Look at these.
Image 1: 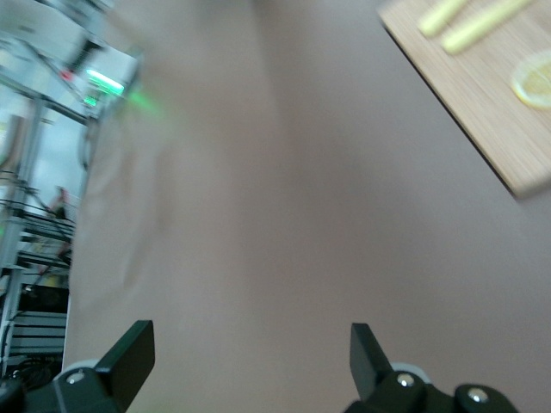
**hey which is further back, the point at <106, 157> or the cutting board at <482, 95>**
point at <106, 157>

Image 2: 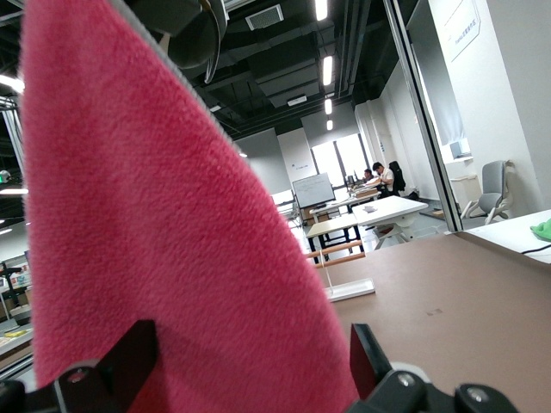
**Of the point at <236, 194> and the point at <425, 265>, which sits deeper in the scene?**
point at <425, 265>

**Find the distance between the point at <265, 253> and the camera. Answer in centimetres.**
14.6

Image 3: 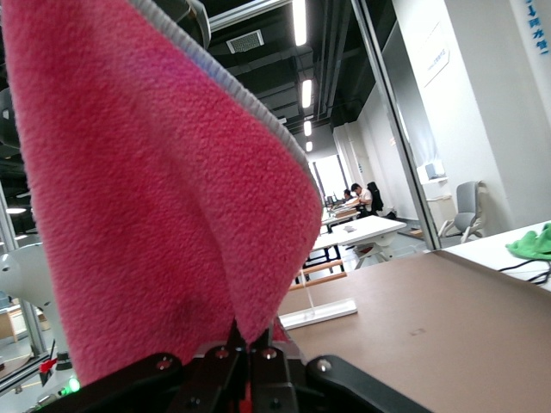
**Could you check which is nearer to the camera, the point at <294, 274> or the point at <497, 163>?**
point at <294, 274>

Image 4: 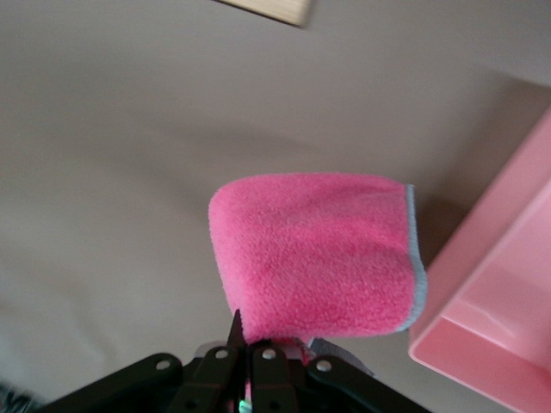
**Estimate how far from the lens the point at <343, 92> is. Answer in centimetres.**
37.8

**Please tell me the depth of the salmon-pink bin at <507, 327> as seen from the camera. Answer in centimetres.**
43.9

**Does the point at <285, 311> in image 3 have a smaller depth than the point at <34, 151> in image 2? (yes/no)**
No

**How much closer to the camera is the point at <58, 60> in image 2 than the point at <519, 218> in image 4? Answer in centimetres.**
15.6

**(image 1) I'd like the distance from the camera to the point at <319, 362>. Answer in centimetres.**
38.6

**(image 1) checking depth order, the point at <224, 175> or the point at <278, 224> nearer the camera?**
point at <278, 224>

